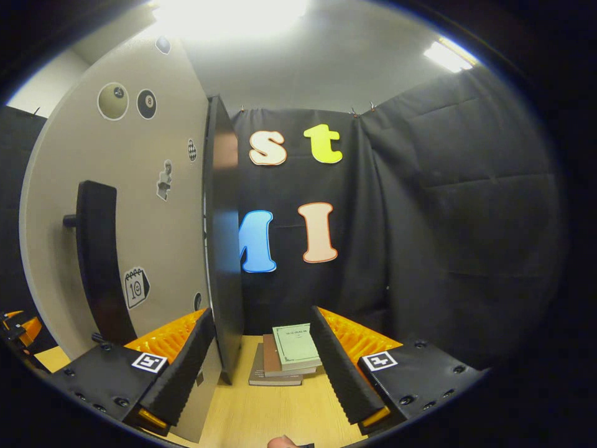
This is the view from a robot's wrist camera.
Operator: How far back from the lens is pixel (347,228)?
[A] 16.1 centimetres
[B] 27.9 centimetres
[C] 48.5 centimetres
Robot: [B] 27.9 centimetres
Operator: Which one is more in the foreground, pixel (339,113) or pixel (267,313)?
[A] pixel (267,313)
[B] pixel (339,113)
Robot: [A] pixel (267,313)
Operator: Is the gap between the camera and pixel (428,196) smaller than 60 centimetres?
[A] Yes
[B] No
Robot: [A] Yes
Operator: So how far away from us is pixel (254,140) in this picture?
[A] 27.4 centimetres
[B] 13.0 centimetres
Robot: [A] 27.4 centimetres
Operator: In this picture, how far from the camera is pixel (336,147)?
[A] 53.1 centimetres
[B] 29.2 centimetres
[C] 96.5 centimetres
[D] 16.0 centimetres
Robot: [B] 29.2 centimetres
Operator: Pixel (377,299) — depth?
[A] 14.3 centimetres
[B] 27.1 centimetres
Robot: [B] 27.1 centimetres
